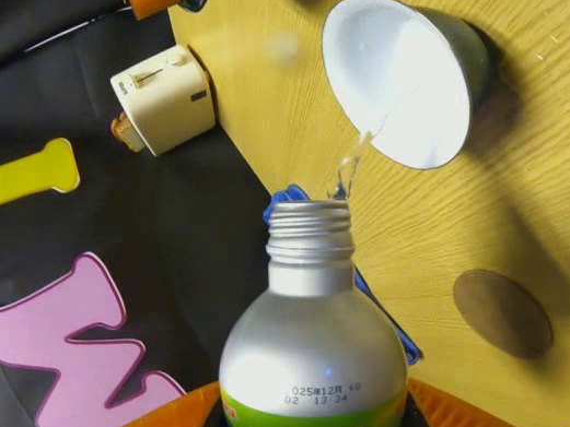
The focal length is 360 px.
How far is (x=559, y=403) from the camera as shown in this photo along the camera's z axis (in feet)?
0.590

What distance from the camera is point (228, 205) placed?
2.012ft

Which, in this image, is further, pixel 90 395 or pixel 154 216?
pixel 154 216

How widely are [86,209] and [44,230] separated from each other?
0.096 m

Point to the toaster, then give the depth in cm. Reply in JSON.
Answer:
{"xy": [162, 98], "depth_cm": 53.1}

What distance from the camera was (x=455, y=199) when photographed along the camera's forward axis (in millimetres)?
194

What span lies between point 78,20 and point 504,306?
84.1 cm

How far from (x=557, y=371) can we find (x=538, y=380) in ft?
0.115

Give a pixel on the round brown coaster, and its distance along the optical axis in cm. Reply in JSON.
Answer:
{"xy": [502, 313], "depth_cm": 20.2}

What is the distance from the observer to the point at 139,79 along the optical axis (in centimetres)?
52.9

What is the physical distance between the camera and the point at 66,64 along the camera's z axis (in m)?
0.670

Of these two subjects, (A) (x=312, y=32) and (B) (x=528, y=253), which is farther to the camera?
(A) (x=312, y=32)

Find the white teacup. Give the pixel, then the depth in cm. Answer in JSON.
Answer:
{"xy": [397, 82], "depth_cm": 13.0}

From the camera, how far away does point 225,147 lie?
66.1cm

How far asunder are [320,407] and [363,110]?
0.134 metres

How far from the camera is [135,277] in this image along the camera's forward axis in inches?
20.20

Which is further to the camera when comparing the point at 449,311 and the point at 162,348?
the point at 162,348

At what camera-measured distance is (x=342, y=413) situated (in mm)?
77

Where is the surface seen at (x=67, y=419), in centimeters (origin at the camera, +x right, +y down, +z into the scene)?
(-33.7, 34.3, 35.9)

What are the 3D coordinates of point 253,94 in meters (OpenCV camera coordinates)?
(-0.043, -0.176, 0.430)
